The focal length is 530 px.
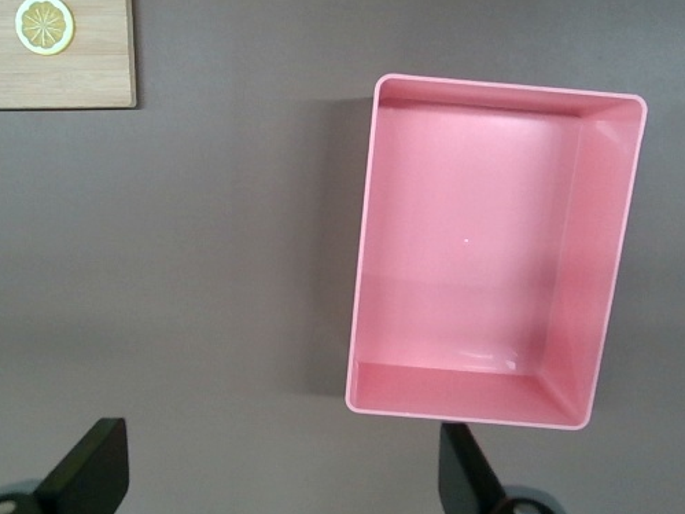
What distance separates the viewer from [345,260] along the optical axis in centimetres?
60.0

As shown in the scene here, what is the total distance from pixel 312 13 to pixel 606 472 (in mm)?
632

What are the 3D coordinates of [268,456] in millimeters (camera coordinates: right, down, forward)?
(-90, 242, 648)

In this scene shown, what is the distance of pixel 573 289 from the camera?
1.879 feet

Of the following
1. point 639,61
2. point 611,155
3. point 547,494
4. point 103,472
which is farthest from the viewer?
point 547,494

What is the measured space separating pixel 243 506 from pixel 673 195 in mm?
618

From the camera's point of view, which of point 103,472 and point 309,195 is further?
point 309,195

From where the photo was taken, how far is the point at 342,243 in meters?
0.597

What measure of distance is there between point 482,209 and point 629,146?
156mm

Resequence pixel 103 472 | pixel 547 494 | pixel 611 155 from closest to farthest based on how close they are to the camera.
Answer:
pixel 103 472 < pixel 611 155 < pixel 547 494

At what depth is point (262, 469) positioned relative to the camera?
65.2cm

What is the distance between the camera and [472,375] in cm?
62.2

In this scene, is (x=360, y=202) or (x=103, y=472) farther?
(x=360, y=202)

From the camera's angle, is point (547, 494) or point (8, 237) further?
point (547, 494)

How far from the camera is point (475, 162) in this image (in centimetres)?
58.2

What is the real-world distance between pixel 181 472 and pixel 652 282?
597 mm

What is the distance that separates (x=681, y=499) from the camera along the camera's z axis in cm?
66.5

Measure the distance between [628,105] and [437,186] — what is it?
19.6cm

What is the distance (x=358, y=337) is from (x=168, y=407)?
0.800ft

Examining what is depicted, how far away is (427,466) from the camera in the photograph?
25.72 inches

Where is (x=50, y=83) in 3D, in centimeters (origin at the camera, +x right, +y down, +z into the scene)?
(-31.1, -18.4, 54.3)

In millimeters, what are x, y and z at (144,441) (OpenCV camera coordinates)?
(-240, 224, 642)

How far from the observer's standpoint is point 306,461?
65.0cm
